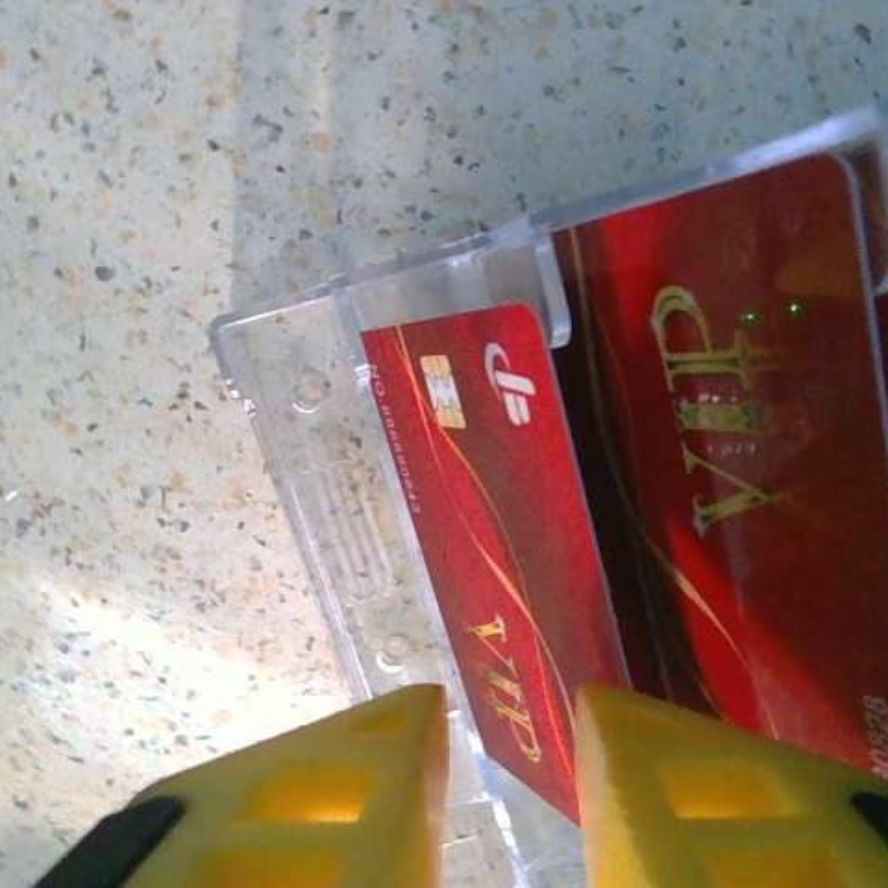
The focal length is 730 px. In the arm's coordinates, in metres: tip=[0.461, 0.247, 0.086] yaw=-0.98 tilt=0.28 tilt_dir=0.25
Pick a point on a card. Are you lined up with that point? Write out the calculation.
Card: at (494, 535)
Where the gripper would land: (495, 639)
Offset right in the image: about -0.001 m
Offset up in the image: about 0.019 m
Image right, in the arm's axes = (cos(yaw), sin(yaw)) = (cos(-0.98), sin(-0.98)) = (0.557, -0.830)
Image up, in the arm's axes = (-sin(yaw), cos(yaw)) = (0.830, 0.557)
Move = offset right * image right + offset up * image up = -0.001 * (0.557, -0.830) + 0.019 * (0.830, 0.557) = (0.015, 0.011) m
Target = tip + move = (0.461, 0.247) + (0.015, 0.011) = (0.476, 0.258) m
Length of the move = sqrt(0.015^2 + 0.011^2) = 0.019 m
Lined up (within 0.02 m)? 0.019 < 0.02, so yes
